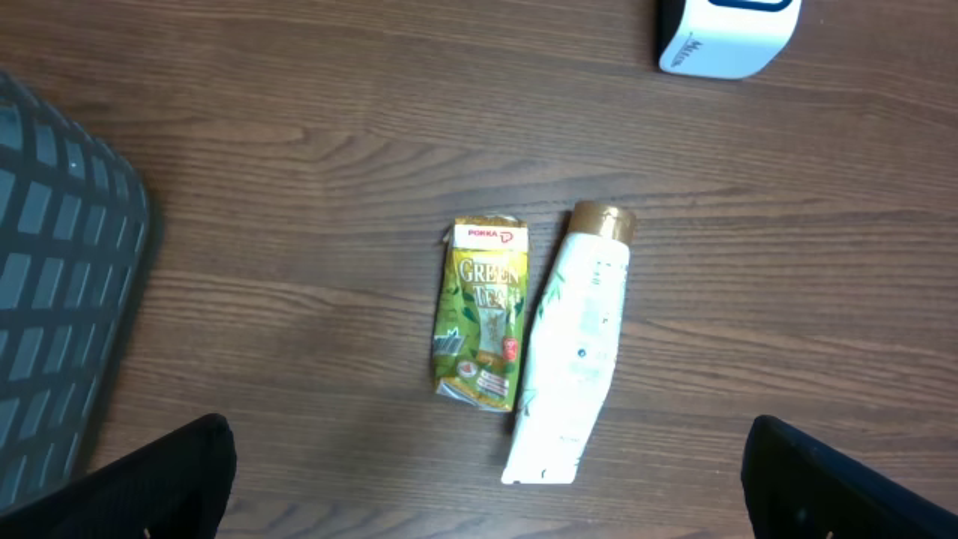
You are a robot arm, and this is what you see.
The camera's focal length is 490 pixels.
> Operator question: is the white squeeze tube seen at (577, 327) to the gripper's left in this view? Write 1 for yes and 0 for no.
0
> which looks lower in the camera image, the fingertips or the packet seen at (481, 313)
The fingertips.
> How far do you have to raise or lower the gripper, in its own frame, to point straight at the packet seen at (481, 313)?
10 cm down.
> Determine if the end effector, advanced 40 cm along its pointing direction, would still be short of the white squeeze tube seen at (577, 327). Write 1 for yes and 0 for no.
0
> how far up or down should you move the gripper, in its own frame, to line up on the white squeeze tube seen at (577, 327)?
12 cm down.
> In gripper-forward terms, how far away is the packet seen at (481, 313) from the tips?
22 cm.
